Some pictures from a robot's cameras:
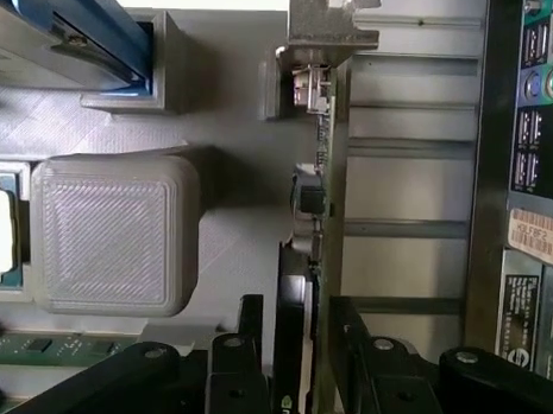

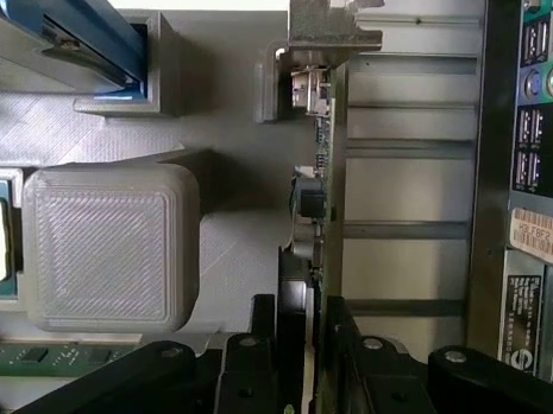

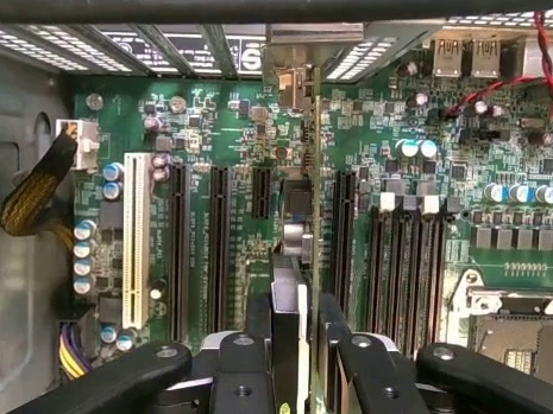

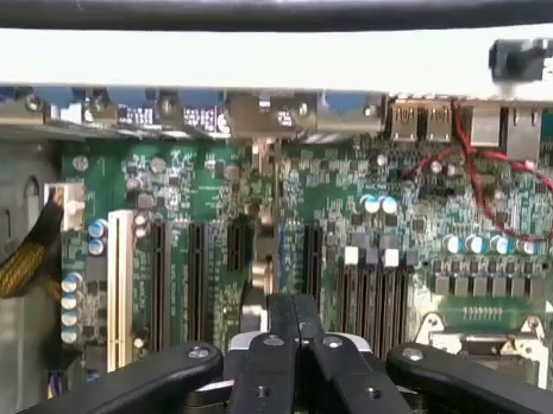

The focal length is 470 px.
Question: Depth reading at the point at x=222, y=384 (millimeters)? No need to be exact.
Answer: 104mm.

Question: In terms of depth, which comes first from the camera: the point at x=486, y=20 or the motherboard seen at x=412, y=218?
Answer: The point at x=486, y=20.

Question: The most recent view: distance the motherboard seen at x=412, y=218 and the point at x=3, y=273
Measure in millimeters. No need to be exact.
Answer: 198mm.

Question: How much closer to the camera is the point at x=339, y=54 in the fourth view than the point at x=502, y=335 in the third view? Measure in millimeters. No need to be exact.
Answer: 146mm.

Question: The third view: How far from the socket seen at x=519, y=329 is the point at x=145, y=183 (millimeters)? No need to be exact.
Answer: 201mm.

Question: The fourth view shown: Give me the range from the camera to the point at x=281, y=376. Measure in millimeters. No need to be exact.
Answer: 97mm.

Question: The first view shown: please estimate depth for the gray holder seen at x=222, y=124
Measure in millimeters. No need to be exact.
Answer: 214mm.

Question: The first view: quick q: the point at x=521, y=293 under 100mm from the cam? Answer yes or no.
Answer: No.

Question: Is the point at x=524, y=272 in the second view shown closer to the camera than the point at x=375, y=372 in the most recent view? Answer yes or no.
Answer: No.

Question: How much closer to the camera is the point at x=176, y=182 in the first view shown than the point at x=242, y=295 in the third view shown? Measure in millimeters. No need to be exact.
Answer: 161mm.

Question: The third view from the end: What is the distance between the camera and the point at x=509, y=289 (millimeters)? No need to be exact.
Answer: 220mm.

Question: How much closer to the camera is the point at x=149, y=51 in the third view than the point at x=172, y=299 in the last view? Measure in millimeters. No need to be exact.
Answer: 78mm.

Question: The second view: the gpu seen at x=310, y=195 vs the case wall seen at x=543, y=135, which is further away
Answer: The case wall.

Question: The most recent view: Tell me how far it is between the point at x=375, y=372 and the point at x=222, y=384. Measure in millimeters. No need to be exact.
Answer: 33mm.

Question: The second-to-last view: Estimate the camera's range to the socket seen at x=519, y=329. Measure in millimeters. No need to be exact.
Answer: 244mm.

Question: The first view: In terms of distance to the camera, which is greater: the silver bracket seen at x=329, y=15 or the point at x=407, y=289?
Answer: The point at x=407, y=289.

